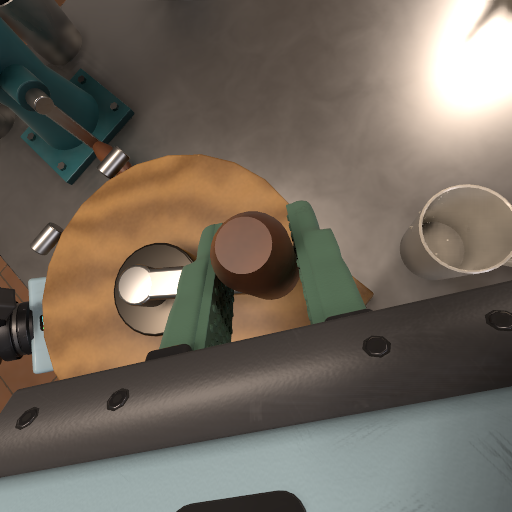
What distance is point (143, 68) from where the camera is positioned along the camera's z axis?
22.06 inches

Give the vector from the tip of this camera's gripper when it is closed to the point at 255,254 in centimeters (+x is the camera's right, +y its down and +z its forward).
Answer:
(-0.2, 1.1, -5.3)

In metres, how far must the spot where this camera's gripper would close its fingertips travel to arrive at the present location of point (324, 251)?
0.05

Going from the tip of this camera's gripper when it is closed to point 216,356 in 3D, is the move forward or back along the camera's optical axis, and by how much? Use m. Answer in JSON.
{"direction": "back", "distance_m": 0.086}

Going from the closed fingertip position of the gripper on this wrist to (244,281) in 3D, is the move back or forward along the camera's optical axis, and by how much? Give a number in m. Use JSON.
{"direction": "back", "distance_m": 0.050}

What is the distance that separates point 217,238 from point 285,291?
4.8 centimetres

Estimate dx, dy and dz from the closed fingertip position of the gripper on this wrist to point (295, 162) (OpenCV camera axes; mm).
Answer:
(56, -125, 324)

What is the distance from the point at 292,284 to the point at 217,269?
0.140 ft

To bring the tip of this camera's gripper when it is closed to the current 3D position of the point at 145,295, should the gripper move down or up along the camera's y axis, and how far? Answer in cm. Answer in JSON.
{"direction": "down", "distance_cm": 3.3}

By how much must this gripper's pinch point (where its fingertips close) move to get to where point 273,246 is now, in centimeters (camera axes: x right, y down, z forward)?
(0.4, 0.9, -5.3)

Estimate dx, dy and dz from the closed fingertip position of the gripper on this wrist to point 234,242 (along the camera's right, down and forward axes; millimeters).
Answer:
(-8, 7, -51)

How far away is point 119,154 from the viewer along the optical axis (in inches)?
10.04

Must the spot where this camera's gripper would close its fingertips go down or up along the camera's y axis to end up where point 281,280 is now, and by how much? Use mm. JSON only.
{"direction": "down", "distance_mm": 20}

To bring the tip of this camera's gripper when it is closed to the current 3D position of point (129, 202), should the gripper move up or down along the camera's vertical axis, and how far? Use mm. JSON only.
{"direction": "up", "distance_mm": 29}

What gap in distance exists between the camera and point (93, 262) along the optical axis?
0.24 m

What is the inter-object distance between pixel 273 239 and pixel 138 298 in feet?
0.37

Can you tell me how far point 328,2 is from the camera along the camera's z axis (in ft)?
1.68

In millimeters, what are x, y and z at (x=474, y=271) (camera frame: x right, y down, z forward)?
(205, 15, 307)

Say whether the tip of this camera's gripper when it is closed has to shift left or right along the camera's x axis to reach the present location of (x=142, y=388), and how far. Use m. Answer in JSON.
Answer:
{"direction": "left", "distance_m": 0.024}

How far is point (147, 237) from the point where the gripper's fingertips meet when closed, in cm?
11.6
